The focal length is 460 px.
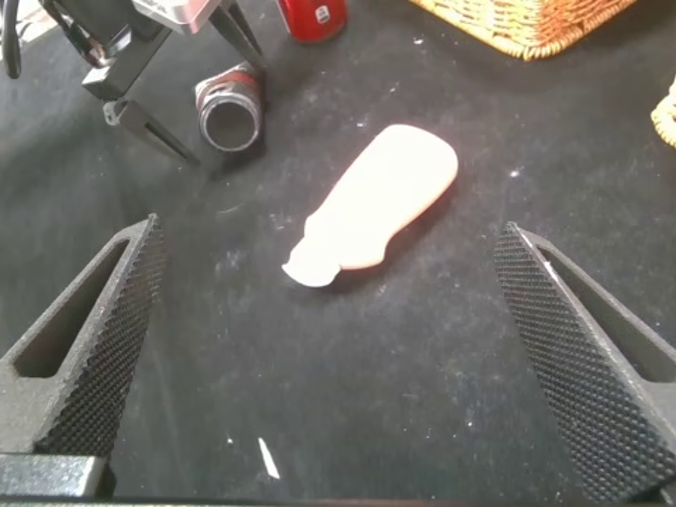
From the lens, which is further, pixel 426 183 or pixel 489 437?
pixel 426 183

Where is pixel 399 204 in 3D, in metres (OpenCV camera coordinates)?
(0.034, -0.028, 0.265)

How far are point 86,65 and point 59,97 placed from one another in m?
0.055

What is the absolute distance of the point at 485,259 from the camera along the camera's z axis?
0.841 ft

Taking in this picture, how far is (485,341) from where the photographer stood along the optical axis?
233mm

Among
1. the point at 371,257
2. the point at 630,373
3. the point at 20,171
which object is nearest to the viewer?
the point at 630,373

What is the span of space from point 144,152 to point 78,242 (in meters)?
0.099

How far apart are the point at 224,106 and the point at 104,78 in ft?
0.268

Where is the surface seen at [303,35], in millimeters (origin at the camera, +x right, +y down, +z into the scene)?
(-31, -194, 407)

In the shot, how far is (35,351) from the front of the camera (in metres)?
0.082

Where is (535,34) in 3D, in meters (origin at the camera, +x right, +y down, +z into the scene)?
(0.130, -0.145, 0.315)

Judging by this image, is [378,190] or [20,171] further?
[20,171]

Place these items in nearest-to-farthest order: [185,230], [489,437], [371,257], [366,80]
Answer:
1. [489,437]
2. [371,257]
3. [185,230]
4. [366,80]

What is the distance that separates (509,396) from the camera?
0.216 m

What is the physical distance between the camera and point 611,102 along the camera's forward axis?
29.1 centimetres

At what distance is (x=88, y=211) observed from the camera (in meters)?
0.376

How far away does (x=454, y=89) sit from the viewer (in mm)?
334

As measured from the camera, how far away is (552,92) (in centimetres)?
30.7

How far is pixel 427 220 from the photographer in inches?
11.02

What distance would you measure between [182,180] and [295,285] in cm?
15.0

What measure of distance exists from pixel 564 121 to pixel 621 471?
0.257 meters

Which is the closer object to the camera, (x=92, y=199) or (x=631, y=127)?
(x=631, y=127)

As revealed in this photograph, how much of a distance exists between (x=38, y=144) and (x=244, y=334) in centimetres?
36.5
